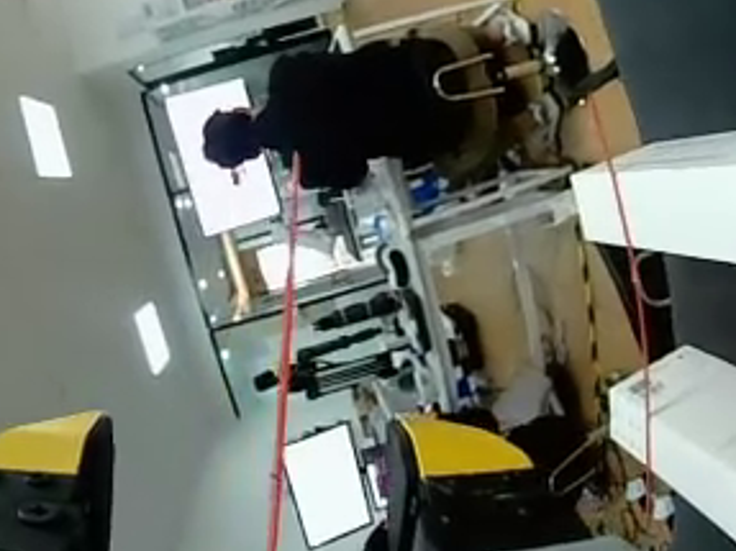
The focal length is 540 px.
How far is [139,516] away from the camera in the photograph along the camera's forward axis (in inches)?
127.41

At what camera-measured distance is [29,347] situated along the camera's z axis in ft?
8.10

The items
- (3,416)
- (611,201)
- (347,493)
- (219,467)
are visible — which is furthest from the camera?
(219,467)

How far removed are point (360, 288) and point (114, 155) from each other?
307.1cm

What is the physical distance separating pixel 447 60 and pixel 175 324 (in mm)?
4680

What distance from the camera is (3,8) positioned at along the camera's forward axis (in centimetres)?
270.8

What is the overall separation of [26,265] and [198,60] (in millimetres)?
3522

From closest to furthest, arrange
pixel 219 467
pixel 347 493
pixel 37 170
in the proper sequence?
pixel 347 493, pixel 37 170, pixel 219 467

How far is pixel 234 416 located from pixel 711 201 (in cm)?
642.8

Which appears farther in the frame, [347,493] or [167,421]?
[167,421]

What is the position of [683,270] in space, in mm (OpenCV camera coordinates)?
(326, 8, 488)

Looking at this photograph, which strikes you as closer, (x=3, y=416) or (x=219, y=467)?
(x=3, y=416)

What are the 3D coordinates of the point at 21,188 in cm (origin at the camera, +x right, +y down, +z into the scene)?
(-205.6, -47.6, 272.5)

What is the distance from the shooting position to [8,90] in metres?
2.71

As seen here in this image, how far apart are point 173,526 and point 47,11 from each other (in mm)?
4374

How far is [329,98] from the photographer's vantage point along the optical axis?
5.052ft

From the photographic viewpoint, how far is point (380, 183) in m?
1.96

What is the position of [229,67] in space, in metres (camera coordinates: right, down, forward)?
(-1.446, -2.220, 5.345)

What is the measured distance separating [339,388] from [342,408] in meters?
1.63

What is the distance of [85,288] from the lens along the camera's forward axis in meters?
3.41

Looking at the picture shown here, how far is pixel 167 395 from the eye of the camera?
4597 millimetres

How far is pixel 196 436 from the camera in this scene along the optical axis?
5038mm

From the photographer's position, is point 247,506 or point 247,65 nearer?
point 247,506
